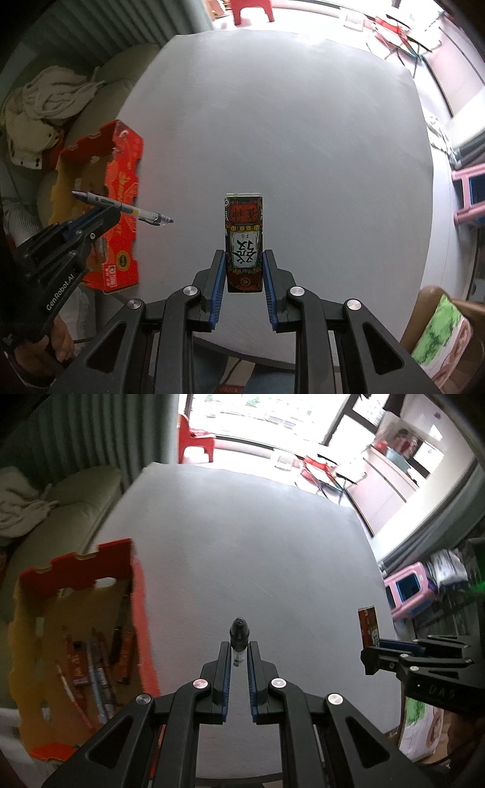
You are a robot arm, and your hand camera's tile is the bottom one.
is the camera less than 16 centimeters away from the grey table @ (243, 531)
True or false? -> false
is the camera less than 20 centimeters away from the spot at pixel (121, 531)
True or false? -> false
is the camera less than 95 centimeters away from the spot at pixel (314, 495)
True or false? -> true
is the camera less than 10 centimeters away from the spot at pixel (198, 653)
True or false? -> false
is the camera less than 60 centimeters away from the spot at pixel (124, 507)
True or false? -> true
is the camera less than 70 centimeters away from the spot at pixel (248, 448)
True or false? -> false
